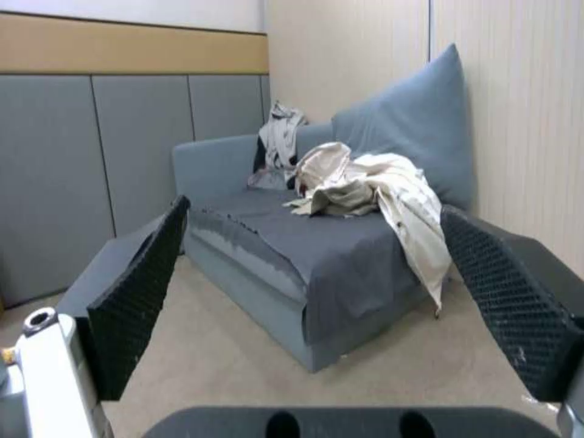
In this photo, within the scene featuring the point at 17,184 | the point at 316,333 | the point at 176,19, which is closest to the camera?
the point at 316,333

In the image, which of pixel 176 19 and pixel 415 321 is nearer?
pixel 415 321

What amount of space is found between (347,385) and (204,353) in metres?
0.492

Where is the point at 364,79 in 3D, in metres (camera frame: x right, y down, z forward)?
(0.357, -0.517, 1.443)

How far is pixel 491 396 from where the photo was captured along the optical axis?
702 millimetres

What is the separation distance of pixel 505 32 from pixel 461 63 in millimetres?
147

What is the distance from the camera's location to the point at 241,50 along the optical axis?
6.597 ft

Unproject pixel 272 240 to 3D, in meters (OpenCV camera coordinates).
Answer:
(-0.059, 0.044, 0.905)

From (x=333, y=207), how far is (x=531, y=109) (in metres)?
0.666

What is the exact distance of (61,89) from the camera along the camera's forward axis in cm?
153.6

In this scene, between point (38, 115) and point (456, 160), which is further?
point (38, 115)

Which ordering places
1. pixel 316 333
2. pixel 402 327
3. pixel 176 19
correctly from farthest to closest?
pixel 176 19
pixel 402 327
pixel 316 333

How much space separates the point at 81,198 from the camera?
5.417ft

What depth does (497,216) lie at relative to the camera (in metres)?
1.045

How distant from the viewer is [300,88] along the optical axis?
186.0 centimetres

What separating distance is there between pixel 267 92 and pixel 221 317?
1.371 meters

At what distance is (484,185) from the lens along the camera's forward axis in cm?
106.2

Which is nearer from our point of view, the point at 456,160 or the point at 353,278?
the point at 353,278

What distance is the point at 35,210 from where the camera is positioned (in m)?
1.555

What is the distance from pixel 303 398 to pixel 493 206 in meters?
0.834

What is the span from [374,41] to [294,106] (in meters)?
0.672

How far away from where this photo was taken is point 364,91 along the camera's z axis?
145.2 centimetres

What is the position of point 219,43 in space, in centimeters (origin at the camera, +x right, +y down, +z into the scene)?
(-46.7, -87.2, 193.2)
